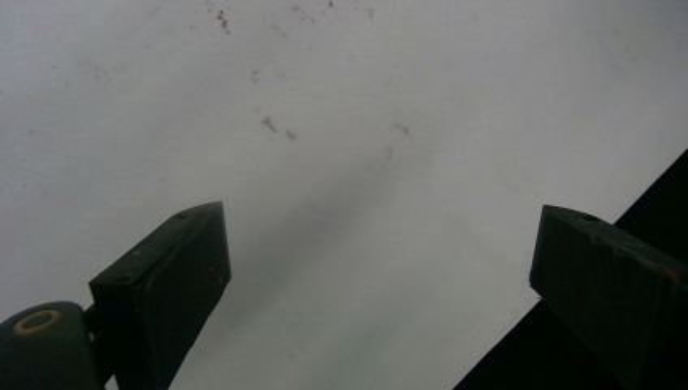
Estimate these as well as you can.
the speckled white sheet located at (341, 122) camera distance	18.0 centimeters
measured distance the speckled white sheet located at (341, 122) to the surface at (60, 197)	12.8 centimeters
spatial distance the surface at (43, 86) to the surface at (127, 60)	3.3 centimeters
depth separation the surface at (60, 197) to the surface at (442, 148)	5.3 centimeters
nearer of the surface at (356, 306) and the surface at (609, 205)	the surface at (356, 306)
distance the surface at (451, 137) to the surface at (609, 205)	12.8 centimeters
